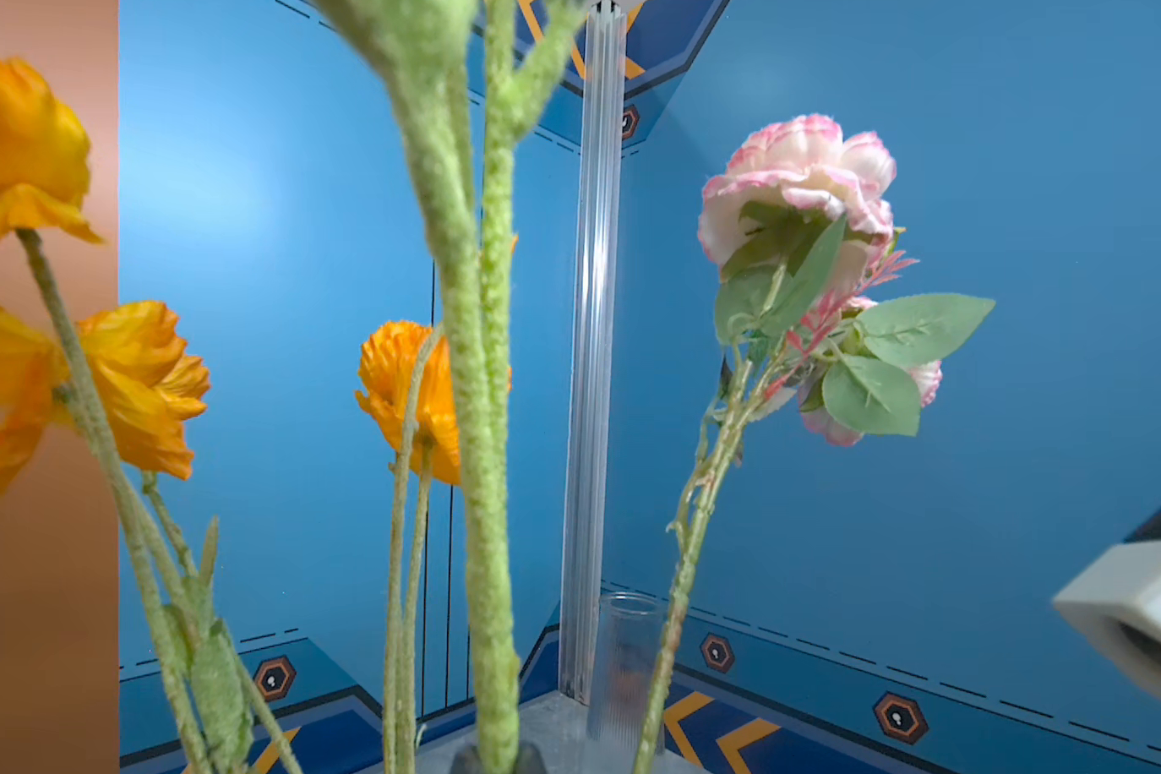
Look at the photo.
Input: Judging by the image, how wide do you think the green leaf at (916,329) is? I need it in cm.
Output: I'd put it at 2.9 cm.
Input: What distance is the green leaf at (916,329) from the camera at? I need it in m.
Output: It's 0.248 m away.
